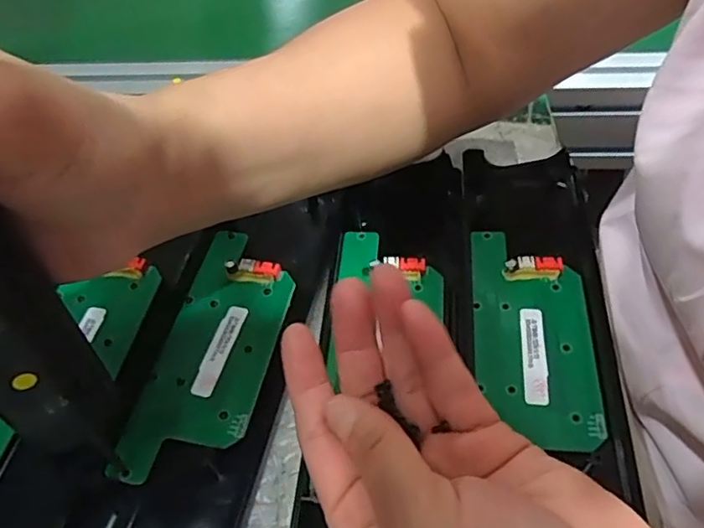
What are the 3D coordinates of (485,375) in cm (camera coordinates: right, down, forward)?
(6.2, 5.1, 26.5)

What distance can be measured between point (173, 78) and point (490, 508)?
16.01 inches

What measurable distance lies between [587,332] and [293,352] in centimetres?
14.9

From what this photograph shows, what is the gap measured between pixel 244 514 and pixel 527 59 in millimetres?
244

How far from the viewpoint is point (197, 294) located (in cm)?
30.1

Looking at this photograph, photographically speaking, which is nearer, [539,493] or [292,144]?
[539,493]

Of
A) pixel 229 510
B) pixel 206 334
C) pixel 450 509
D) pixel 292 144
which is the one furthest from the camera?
pixel 206 334

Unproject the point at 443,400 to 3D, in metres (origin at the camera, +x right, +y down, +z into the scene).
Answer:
(0.030, 0.044, 0.186)

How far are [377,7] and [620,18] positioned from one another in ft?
0.367

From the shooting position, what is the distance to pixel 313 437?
0.631ft

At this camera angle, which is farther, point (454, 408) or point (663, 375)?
point (663, 375)

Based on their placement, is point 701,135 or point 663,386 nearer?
point 701,135

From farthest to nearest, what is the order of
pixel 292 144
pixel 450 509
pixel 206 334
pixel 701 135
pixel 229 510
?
pixel 206 334, pixel 229 510, pixel 292 144, pixel 701 135, pixel 450 509

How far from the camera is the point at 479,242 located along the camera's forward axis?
31.0 cm

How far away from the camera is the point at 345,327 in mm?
197

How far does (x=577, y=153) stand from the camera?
45.9 centimetres

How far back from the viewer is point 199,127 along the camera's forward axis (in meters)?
0.182

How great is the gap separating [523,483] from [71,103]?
0.165 meters

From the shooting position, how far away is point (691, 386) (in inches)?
9.57

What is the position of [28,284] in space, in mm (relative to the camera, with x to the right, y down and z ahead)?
(-96, 6, 171)

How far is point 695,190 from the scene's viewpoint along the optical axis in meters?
0.172

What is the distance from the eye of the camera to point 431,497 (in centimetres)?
15.2

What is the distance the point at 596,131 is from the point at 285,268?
278mm
